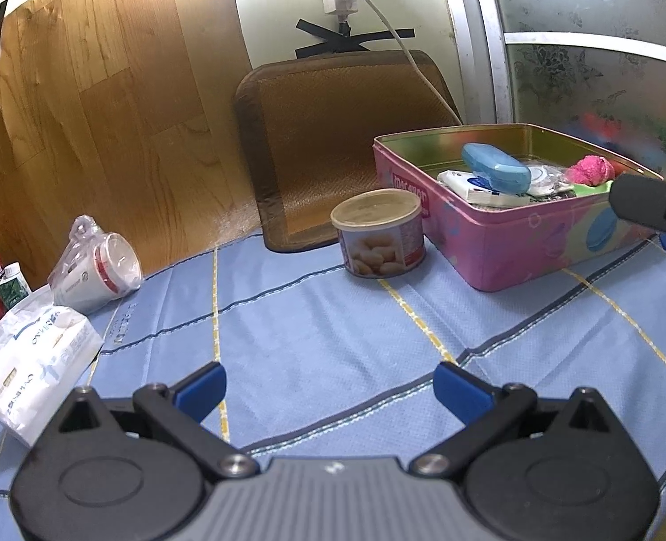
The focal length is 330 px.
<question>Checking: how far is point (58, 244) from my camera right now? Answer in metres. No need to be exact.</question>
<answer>I'd estimate 0.40 metres.</answer>
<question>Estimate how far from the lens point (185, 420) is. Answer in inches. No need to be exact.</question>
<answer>3 inches.</answer>
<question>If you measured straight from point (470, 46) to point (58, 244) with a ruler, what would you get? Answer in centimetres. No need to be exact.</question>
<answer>The distance is about 81 centimetres.</answer>
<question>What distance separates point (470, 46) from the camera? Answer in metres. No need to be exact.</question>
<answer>I'd say 0.49 metres.</answer>
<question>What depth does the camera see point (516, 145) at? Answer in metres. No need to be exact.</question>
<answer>I'd estimate 0.48 metres.</answer>
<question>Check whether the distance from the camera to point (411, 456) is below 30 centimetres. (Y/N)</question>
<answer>Y</answer>
